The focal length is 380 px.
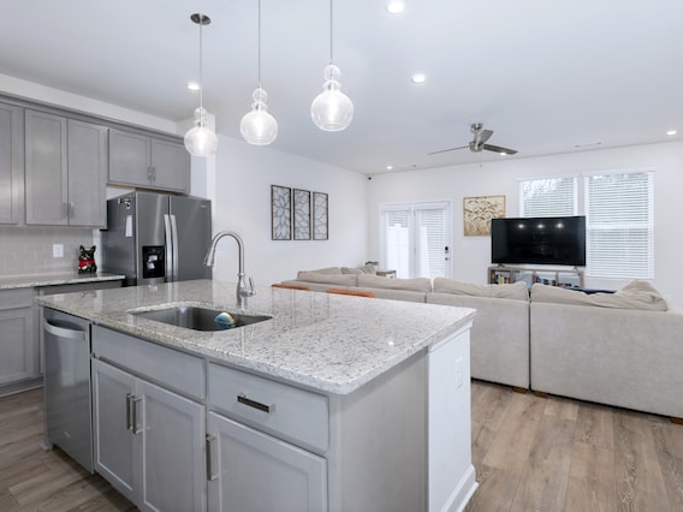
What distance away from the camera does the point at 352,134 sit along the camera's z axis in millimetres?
5102

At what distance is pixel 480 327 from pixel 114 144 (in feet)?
12.9

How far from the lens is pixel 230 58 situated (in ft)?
9.68

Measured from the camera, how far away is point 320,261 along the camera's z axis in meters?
6.86

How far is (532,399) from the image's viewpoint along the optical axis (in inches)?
119

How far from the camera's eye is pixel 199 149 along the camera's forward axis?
2.42 metres

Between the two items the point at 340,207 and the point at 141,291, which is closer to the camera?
the point at 141,291

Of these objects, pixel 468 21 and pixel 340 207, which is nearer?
pixel 468 21

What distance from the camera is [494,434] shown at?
2469mm

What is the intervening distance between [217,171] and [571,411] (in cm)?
449

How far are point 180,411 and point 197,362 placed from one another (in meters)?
0.23

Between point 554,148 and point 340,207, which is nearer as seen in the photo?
point 554,148

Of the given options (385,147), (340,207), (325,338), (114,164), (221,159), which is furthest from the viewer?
(340,207)

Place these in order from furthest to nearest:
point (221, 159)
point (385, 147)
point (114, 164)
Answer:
point (385, 147), point (221, 159), point (114, 164)

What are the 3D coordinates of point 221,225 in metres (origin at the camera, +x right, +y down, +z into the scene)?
(-1.58, -0.40, 4.94)

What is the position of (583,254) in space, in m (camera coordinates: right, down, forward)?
(3.76, -0.03, 5.99)

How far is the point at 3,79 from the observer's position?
10.3ft

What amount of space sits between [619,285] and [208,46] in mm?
6546

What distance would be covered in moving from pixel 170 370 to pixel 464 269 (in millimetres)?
6493

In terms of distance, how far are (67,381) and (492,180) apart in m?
6.81

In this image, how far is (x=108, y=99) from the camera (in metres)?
3.70

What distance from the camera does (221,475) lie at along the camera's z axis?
1.24 meters

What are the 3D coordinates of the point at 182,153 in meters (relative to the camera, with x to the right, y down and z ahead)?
(-1.89, -1.22, 4.41)
